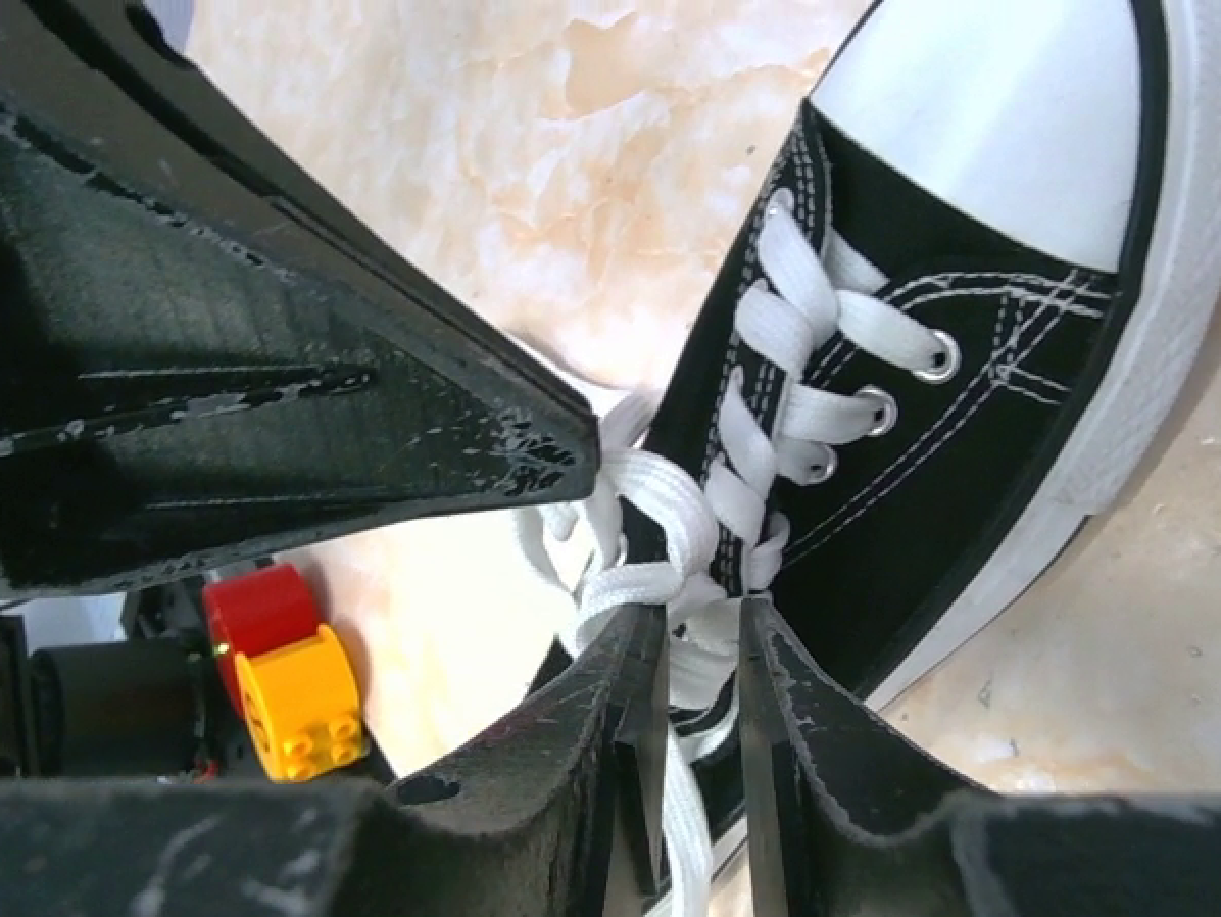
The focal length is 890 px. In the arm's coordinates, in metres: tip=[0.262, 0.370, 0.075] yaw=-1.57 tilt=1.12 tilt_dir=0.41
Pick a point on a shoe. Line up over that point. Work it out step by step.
Shoe: pixel (946, 335)
Spot straight below the gripper: (709, 617)
Error right in the image ≈ 0.034 m
Error up in the image ≈ 0.048 m
Image right, in the arm's axes = (cos(yaw), sin(yaw)) = (cos(-1.57), sin(-1.57)) = (0.001, -1.000)
Image up, in the arm's axes = (-sin(yaw), cos(yaw)) = (1.000, 0.001)
Move = error right × image right + error up × image up = 0.034 × (0.001, -1.000) + 0.048 × (1.000, 0.001) = (0.048, -0.034) m
Goal = tip + move = (0.262, 0.370) + (0.048, -0.034) = (0.310, 0.336) m
Distance to move = √(0.048² + (-0.034)²) = 0.059 m
Lined up to begin with (within 0.02 m)? 0.059 ≥ 0.02, so no
